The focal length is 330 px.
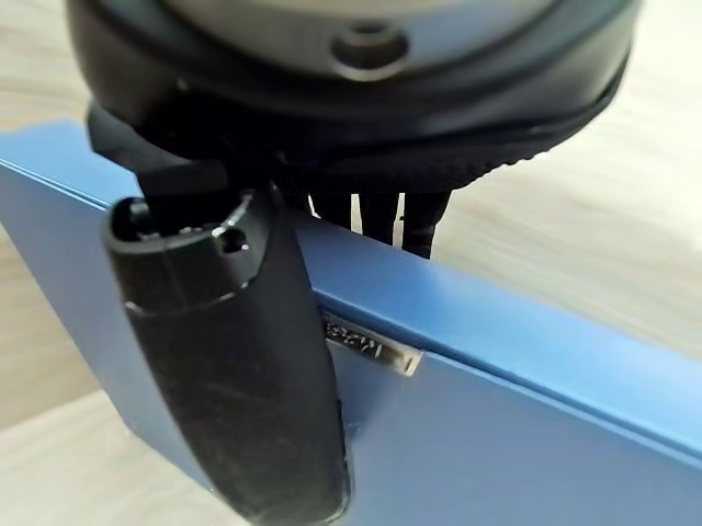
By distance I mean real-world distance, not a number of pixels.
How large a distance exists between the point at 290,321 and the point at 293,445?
0.098 feet

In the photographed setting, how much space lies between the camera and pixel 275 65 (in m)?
0.05

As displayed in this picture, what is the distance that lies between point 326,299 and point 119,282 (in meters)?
0.04

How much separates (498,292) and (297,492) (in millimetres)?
74

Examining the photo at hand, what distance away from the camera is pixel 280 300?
6.1 cm

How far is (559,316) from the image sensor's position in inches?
3.60

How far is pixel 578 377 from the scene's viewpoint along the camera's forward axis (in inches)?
3.03

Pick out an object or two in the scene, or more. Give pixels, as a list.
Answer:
- blue folder [528,406]

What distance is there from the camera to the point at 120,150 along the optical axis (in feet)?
0.18

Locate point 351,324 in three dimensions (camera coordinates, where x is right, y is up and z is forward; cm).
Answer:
(0.0, -1.2, 7.6)

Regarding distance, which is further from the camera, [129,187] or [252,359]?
[129,187]

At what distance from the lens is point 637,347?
8.7 centimetres

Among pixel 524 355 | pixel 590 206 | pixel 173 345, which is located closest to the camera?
pixel 173 345

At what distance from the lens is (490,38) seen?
0.04m

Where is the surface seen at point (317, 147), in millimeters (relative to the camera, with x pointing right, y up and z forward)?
(-6, 23, 60)

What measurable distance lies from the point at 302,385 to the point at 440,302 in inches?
1.59

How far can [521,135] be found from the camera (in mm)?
63

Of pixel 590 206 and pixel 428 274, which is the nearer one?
pixel 428 274
